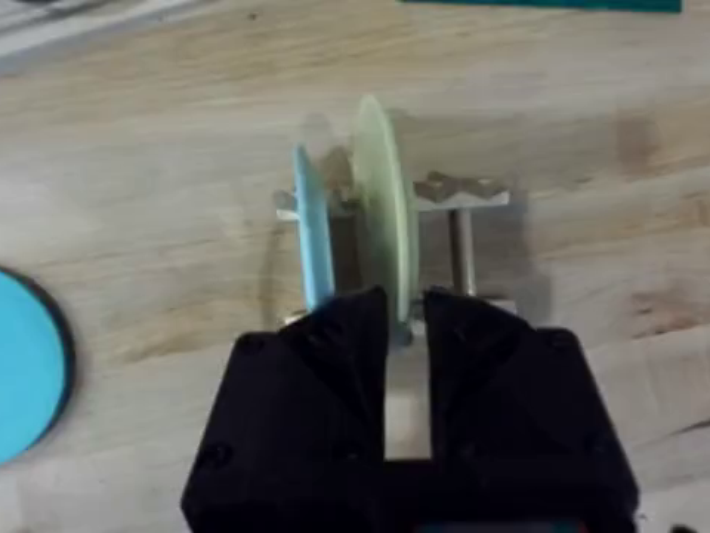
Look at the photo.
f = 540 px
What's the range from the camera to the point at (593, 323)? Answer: It's about 303 mm away.
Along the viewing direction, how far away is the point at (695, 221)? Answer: Around 296 mm.
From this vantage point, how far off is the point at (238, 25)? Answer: Maybe 305 mm.
